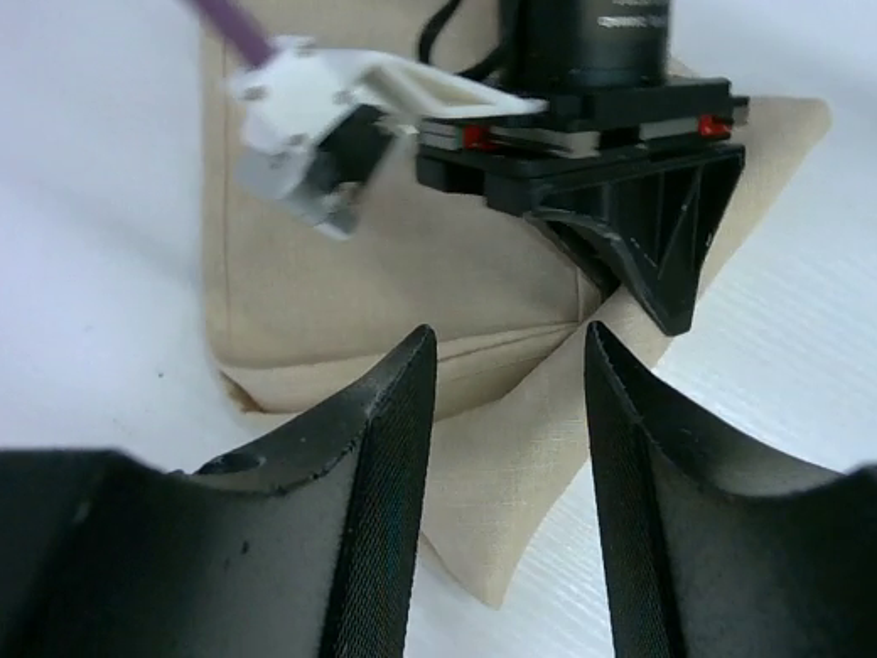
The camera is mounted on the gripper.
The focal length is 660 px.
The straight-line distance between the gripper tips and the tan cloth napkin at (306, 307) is 155 mm.
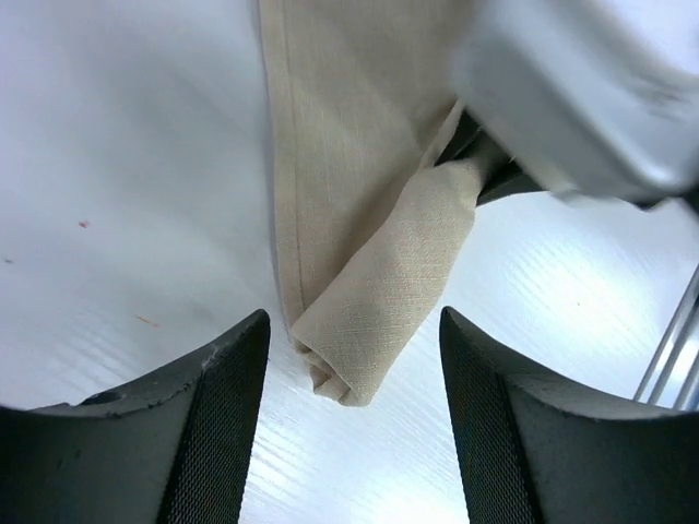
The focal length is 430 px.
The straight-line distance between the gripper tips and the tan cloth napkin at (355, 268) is 45 mm.
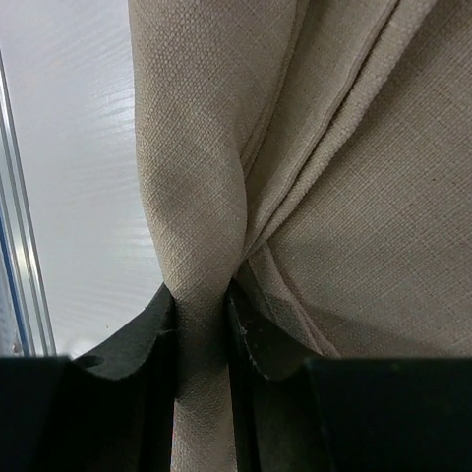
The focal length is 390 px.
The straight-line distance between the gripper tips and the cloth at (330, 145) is 72 mm.
